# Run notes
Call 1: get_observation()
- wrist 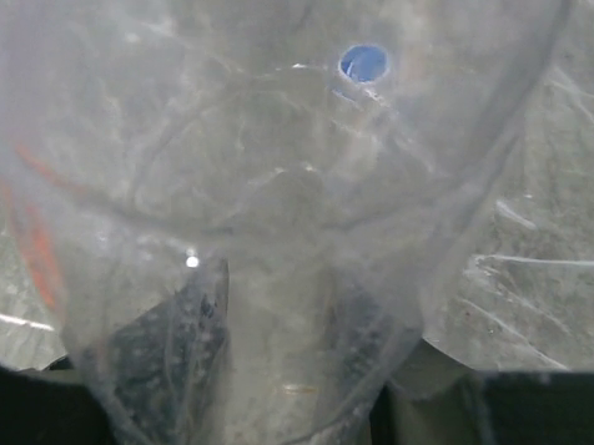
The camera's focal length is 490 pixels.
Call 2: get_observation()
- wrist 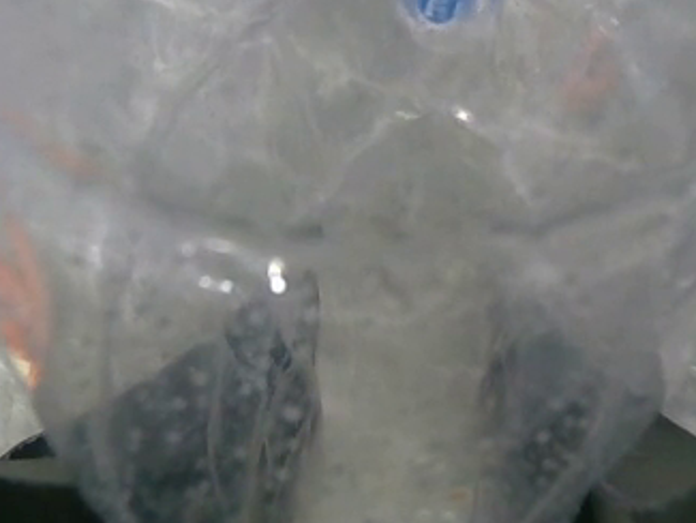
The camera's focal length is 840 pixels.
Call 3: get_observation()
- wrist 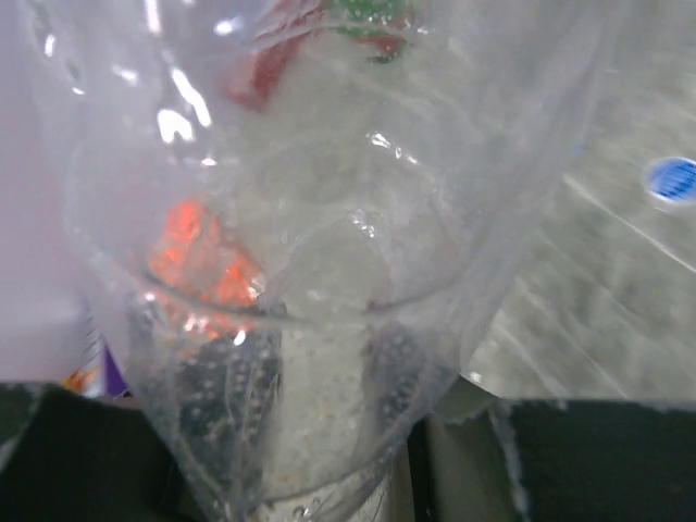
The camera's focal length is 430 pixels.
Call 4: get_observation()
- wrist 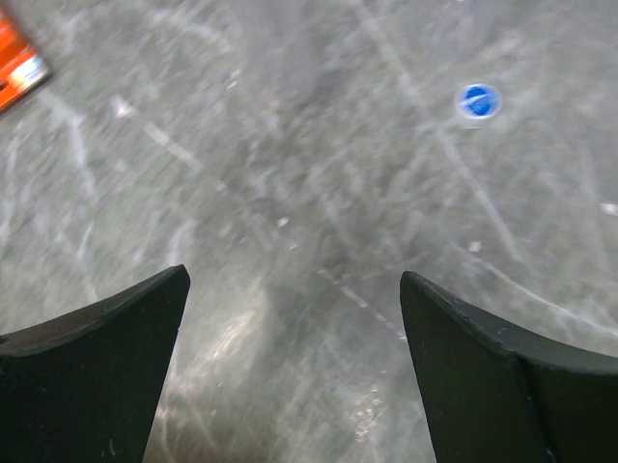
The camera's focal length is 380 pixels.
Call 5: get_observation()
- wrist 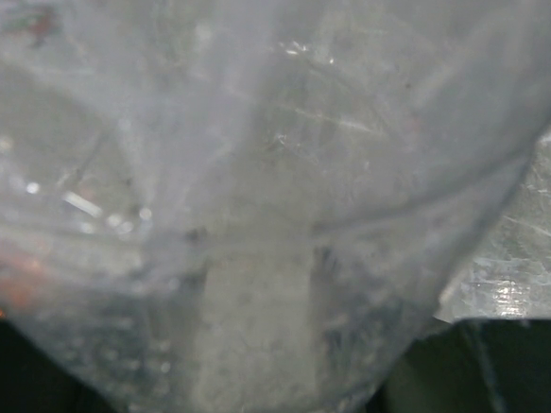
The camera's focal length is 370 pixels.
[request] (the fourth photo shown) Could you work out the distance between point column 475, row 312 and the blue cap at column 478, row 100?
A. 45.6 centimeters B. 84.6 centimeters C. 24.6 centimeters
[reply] C.
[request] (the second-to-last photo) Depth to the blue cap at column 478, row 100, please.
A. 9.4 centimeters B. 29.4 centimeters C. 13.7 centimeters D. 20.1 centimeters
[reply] B.
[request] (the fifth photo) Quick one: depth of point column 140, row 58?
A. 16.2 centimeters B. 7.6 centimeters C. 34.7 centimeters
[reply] C.
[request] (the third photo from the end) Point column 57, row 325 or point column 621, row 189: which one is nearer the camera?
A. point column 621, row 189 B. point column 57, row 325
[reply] A.
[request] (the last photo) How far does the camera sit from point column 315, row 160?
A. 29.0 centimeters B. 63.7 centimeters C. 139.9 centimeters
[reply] A.
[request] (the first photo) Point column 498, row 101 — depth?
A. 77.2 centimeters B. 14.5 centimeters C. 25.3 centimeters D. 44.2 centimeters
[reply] C.
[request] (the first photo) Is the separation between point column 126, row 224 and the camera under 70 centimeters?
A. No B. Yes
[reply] B.
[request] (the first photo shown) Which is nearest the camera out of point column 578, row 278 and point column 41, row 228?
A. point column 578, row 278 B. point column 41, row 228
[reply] A.
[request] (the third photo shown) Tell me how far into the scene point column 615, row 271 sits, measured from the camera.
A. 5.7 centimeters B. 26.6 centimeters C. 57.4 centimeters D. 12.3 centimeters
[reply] B.
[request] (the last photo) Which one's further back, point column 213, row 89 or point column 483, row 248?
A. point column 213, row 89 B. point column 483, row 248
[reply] A.
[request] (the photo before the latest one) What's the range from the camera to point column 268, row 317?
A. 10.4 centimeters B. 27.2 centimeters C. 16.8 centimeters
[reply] B.
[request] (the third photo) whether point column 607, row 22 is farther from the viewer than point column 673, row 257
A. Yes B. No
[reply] A.
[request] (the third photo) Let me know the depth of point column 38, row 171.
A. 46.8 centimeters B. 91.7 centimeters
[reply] A.
